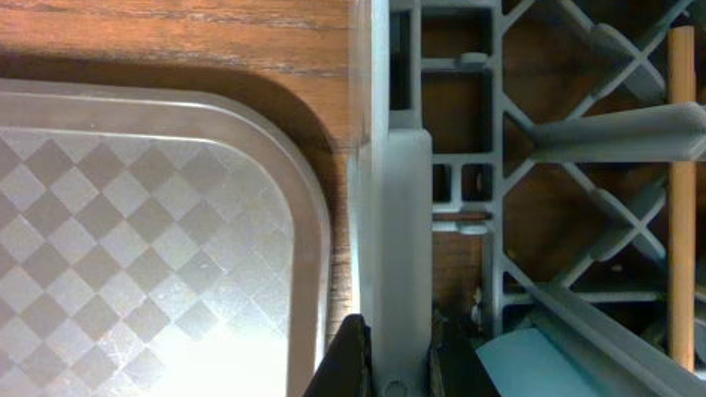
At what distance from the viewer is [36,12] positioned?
172mm

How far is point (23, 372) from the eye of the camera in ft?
0.589

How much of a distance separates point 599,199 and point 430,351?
0.387ft

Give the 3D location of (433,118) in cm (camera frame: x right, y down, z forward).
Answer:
(2.9, -2.8, 16.9)

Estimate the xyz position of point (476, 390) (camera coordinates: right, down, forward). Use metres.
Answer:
(0.016, 0.025, 0.064)

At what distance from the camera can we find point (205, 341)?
176mm

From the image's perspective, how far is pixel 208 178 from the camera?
171mm

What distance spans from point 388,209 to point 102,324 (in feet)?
0.464

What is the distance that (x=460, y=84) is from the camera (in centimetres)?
16.8

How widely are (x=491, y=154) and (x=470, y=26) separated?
47mm

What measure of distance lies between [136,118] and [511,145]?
0.129 metres

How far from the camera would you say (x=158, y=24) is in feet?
0.562

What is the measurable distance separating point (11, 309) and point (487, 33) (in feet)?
0.626

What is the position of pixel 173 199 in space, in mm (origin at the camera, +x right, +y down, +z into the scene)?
(-62, 0, 172)

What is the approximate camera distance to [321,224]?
16.2cm

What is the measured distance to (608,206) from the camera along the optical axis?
0.540 feet

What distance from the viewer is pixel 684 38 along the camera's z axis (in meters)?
0.147

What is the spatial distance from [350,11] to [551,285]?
11.9 cm
